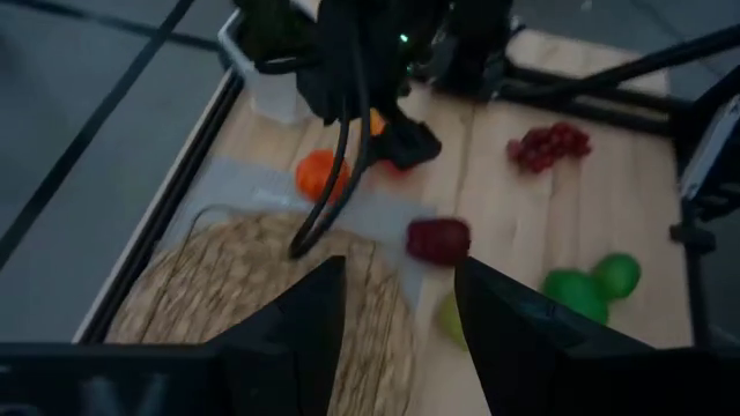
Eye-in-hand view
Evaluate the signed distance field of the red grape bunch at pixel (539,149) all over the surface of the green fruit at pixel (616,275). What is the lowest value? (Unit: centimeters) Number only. 15.0
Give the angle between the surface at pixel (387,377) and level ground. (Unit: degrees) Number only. 1
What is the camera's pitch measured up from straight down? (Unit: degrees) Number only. 25
